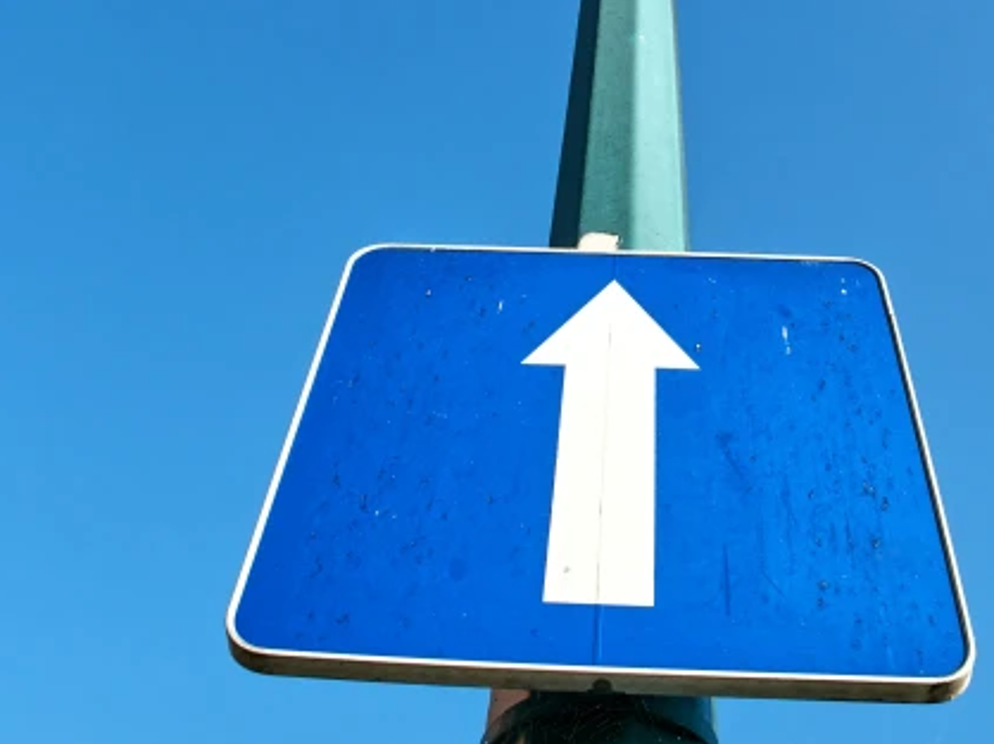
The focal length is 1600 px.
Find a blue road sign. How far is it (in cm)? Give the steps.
Pixel: (607, 481)
Edges: (279, 474), (935, 495)
Span in pixels = sqrt((935 - 279)**2 + (495 - 474)**2) = 656 px
Actual span ~ 58.1 cm
Depth = focal length * actual span / span in pixels = 1600 * 58.1 / 656 = 141.7 cm
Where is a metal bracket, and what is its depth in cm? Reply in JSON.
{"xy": [595, 707], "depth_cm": 130.6}
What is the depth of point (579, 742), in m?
1.284
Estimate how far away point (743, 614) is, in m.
1.298
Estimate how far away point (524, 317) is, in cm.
158.0
